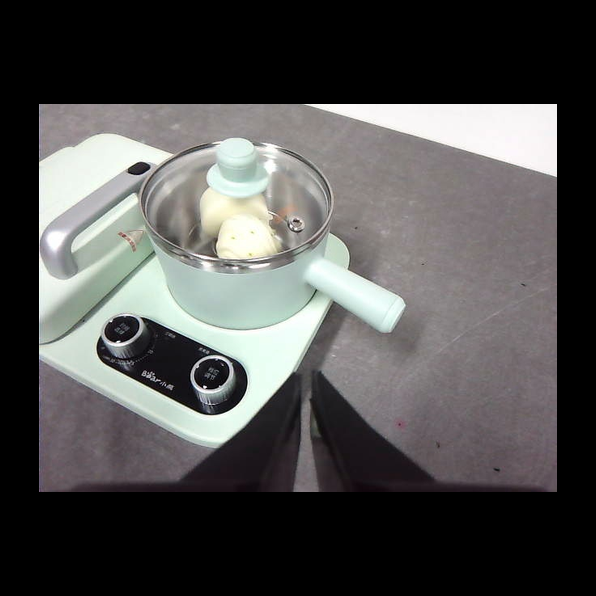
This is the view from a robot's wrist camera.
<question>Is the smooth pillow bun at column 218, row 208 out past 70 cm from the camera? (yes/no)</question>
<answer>no</answer>
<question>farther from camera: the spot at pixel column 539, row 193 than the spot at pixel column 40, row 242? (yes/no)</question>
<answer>yes</answer>
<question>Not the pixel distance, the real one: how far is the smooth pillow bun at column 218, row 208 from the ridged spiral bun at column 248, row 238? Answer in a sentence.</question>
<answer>The smooth pillow bun at column 218, row 208 and the ridged spiral bun at column 248, row 238 are 5.1 cm apart.</answer>
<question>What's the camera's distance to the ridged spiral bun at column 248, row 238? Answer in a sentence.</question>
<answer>The camera sees the ridged spiral bun at column 248, row 238 at a depth of 30.1 cm.</answer>
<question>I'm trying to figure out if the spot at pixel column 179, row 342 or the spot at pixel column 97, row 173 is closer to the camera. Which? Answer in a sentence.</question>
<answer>Checking the spot at pixel column 179, row 342 against the spot at pixel column 97, row 173, the one with less depth is the spot at pixel column 179, row 342.</answer>
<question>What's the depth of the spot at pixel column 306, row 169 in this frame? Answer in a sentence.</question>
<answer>The camera is separated from the spot at pixel column 306, row 169 by 33.8 cm.</answer>
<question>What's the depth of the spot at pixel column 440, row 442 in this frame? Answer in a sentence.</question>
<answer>The range from the camera to the spot at pixel column 440, row 442 is 33.8 cm.</answer>
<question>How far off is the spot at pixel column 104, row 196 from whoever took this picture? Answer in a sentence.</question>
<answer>Measured from the camera, the spot at pixel column 104, row 196 is 31.8 cm away.</answer>
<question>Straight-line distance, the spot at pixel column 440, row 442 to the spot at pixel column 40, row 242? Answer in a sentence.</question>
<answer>The Euclidean distance from the spot at pixel column 440, row 442 to the spot at pixel column 40, row 242 measures 38.6 cm.</answer>
